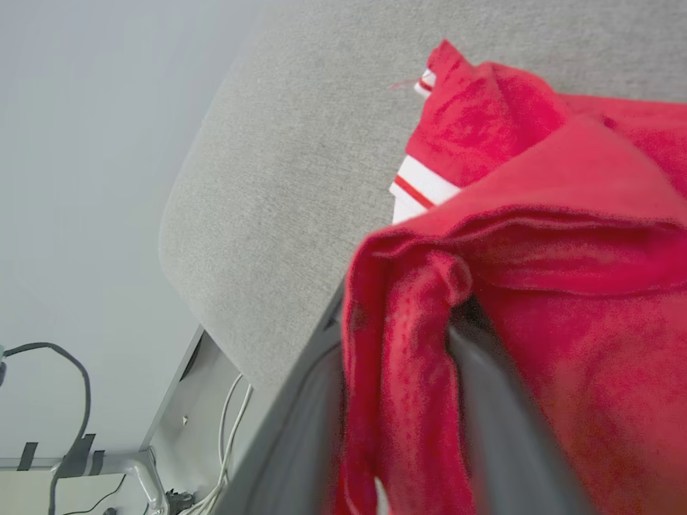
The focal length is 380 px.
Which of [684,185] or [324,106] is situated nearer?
[684,185]

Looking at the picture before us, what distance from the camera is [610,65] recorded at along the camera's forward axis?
137 mm

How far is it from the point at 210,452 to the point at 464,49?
999 mm

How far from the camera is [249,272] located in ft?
0.984

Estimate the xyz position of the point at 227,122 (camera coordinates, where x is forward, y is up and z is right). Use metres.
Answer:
(0.429, 0.147, -0.124)

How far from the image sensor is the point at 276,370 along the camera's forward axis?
0.257 metres

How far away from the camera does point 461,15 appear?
0.210 m

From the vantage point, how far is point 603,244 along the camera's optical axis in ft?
0.300

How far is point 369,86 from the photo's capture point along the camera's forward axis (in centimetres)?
25.1

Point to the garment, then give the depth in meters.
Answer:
[678, 327], 0.093 meters

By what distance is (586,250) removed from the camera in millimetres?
94

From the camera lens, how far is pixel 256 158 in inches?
13.42

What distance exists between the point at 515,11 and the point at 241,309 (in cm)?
26.2

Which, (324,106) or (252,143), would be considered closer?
(324,106)

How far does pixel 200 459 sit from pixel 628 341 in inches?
41.57

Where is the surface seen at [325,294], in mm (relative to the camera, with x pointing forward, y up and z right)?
(229, -22, -10)

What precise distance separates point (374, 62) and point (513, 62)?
11.1 centimetres

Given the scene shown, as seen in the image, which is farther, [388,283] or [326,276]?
[326,276]
